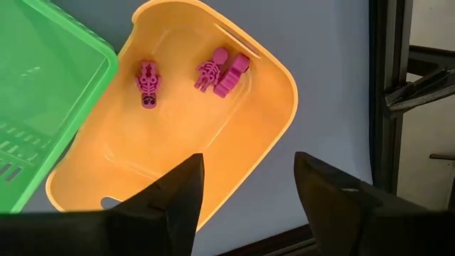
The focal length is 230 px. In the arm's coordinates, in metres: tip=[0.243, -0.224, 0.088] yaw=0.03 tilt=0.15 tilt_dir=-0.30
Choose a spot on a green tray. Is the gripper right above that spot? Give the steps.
Green tray: pixel (59, 63)
Spot straight below the gripper: (223, 106)
Gap right in the picture ≈ -0.114 m
Gap up in the picture ≈ 0.037 m
Picture right, in the arm's axes = (cos(yaw), sin(yaw)) = (cos(0.03), sin(0.03)) = (1.000, 0.030)
Picture up, in the arm's axes = (-sin(yaw), cos(yaw)) = (-0.030, 1.000)
Move = gap right × picture right + gap up × picture up = -0.114 × (1.000, 0.030) + 0.037 × (-0.030, 1.000) = (-0.115, 0.034) m
Target = tip + move = (0.243, -0.224) + (-0.115, 0.034) = (0.128, -0.190) m
Length of the move = √((-0.115)² + 0.034²) = 0.120 m
Lined up (within 0.02 m)? 0.120 ≥ 0.02, so no
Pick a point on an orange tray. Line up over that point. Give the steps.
Orange tray: pixel (135, 141)
Spot straight below the gripper: (223, 106)
Gap right in the picture ≈ -0.074 m
Gap up in the picture ≈ -0.028 m
Picture right, in the arm's axes = (cos(yaw), sin(yaw)) = (cos(0.03), sin(0.03)) = (1.000, 0.030)
Picture up, in the arm's axes = (-sin(yaw), cos(yaw)) = (-0.030, 1.000)
Move = gap right × picture right + gap up × picture up = -0.074 × (1.000, 0.030) + (-0.028) × (-0.030, 1.000) = (-0.073, -0.030) m
Target = tip + move = (0.243, -0.224) + (-0.073, -0.030) = (0.170, -0.254) m
Length of the move = √((-0.073)² + (-0.030)²) = 0.079 m
Already lined up (within 0.02 m)? 0.079 ≥ 0.02, so no
